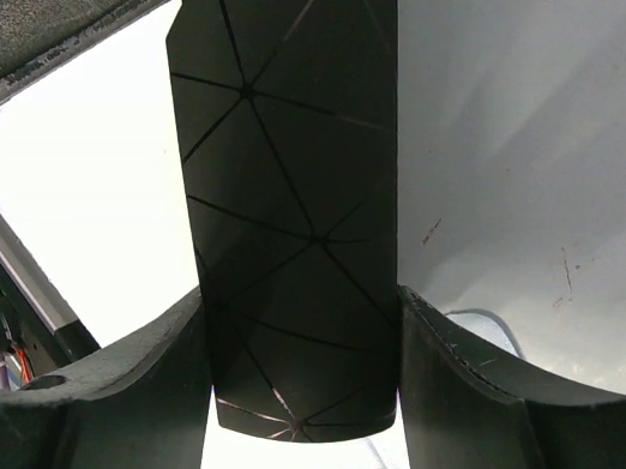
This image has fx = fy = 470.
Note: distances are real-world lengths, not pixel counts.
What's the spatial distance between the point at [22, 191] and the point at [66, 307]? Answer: 8.9 centimeters.
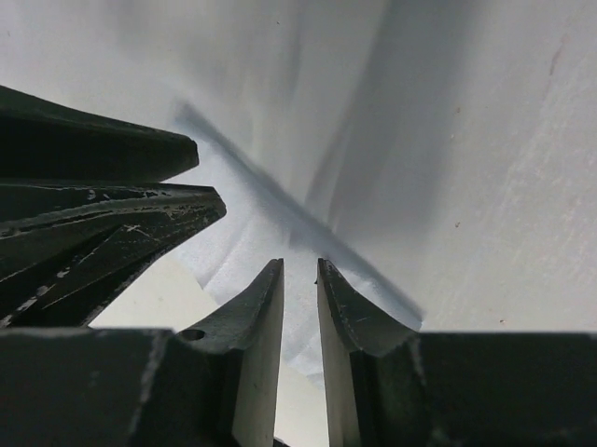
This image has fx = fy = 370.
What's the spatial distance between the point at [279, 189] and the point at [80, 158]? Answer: 7.5 centimeters.
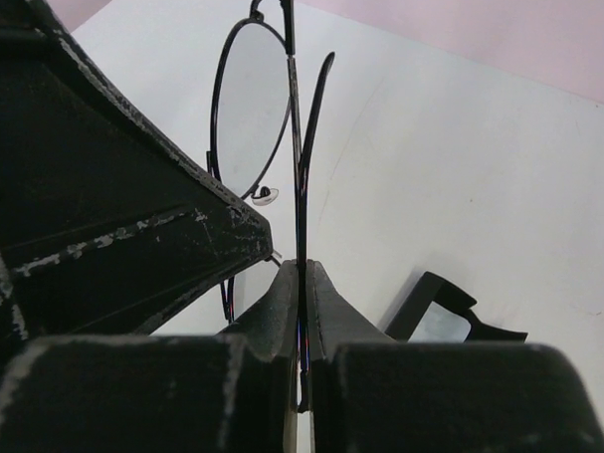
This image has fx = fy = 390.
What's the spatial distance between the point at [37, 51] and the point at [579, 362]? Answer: 44.0 centimeters.
